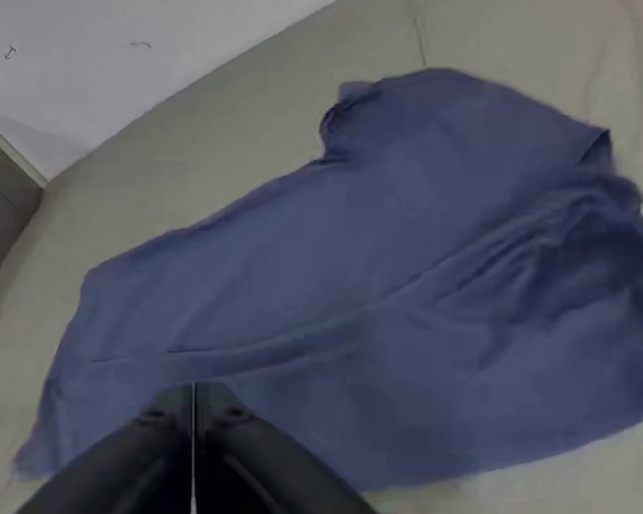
point (489, 372) depth from viewpoint = 28.4 cm
point-to-point distance point (325, 89)–point (17, 248) = 88.2 cm
greater camera distance (point (325, 89), point (30, 177)) = point (30, 177)
3D distance between point (489, 372) and point (30, 177) = 138.9 cm
camera depth of point (17, 248) = 92.4 cm
estimated depth of point (70, 398) = 44.6 cm
Euclidean point (544, 34)–point (70, 398) = 74.9 cm
distance camera to point (544, 34) = 47.1 cm
